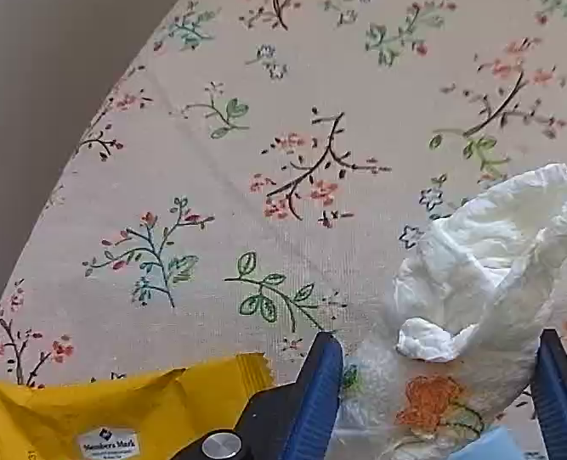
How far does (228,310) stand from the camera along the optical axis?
0.194m

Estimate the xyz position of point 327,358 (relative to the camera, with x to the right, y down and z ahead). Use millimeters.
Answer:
(9, 27, 110)

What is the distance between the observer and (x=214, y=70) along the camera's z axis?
25.0cm

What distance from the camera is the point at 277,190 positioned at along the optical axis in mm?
214

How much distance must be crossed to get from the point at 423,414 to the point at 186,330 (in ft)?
0.365

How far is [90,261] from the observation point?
0.211 meters

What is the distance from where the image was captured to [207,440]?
0.271 feet

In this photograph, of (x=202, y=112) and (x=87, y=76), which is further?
(x=87, y=76)

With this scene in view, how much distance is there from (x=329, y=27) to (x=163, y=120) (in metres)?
0.093

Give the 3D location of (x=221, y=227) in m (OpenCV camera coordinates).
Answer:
(-0.025, -0.001, 0.210)

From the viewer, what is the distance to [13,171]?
0.377 metres

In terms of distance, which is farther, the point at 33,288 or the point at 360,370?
the point at 33,288

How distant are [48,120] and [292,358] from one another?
325 mm

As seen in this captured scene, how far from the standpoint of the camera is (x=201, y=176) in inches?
8.77

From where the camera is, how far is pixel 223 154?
0.226 metres

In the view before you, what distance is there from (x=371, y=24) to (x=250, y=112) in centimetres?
7.6

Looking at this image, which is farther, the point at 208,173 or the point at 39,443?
the point at 208,173
